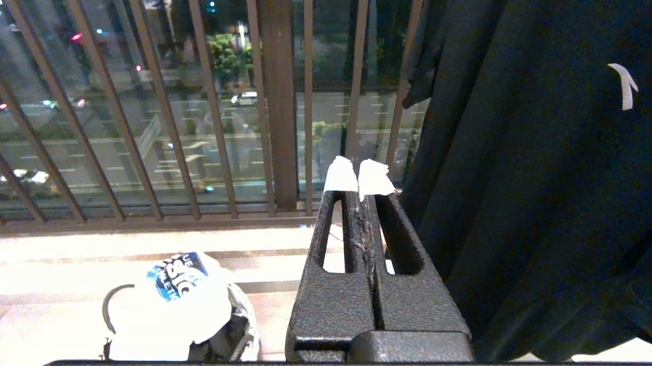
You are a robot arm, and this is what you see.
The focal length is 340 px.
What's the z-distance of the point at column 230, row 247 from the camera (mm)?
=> About 1138 millimeters from the camera.
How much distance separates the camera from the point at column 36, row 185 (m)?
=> About 1.078 meters from the camera.
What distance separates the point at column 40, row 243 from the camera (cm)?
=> That's 113.4 centimeters.
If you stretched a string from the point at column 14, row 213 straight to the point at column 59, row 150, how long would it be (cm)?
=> Roughly 36.8 centimeters.
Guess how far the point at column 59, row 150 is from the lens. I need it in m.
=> 0.991 meters or so.
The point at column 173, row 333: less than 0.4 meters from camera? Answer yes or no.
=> No.
